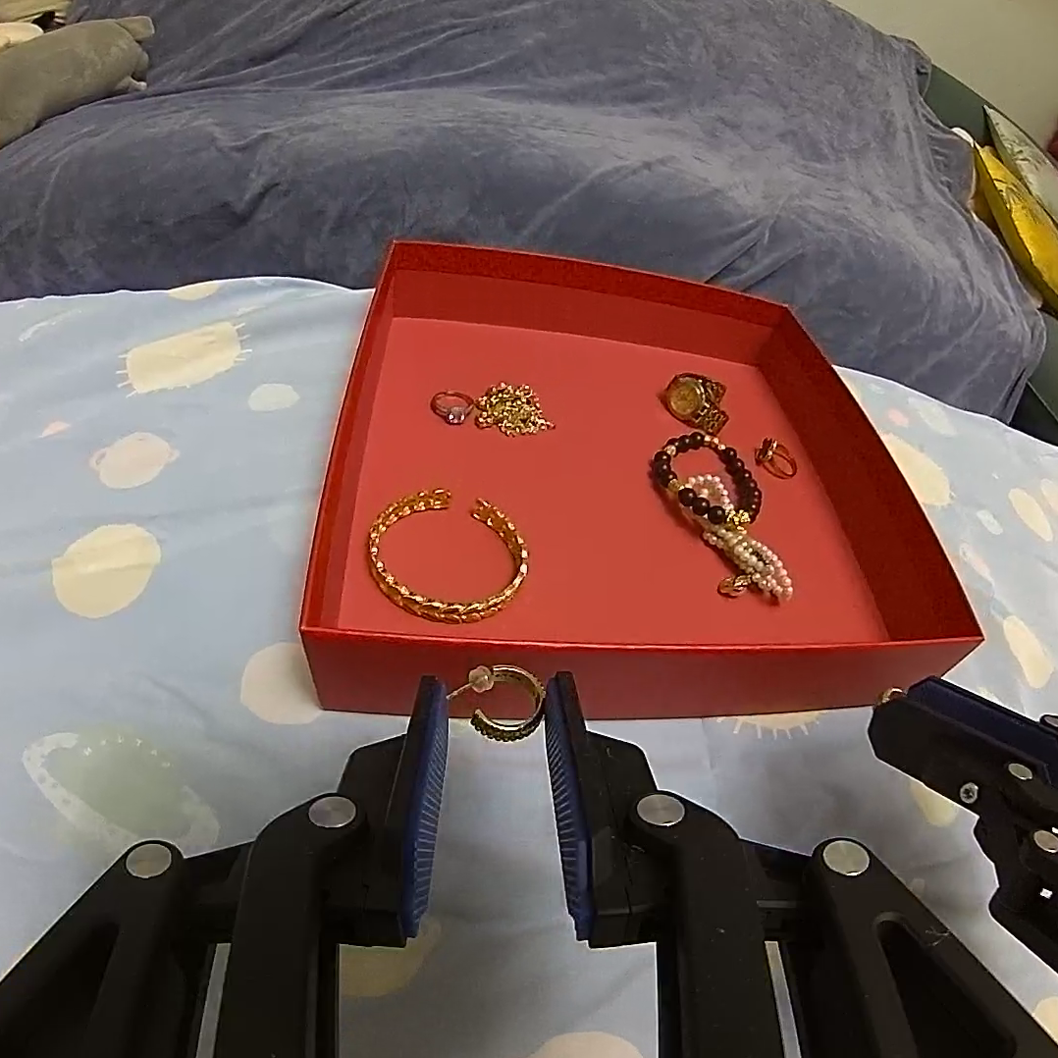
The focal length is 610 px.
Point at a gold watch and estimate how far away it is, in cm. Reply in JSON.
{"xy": [694, 398], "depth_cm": 29.9}
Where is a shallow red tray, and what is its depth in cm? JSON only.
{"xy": [624, 672], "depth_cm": 16.7}
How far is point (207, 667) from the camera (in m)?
0.18
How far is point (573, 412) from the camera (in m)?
0.30
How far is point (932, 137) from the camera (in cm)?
93.7
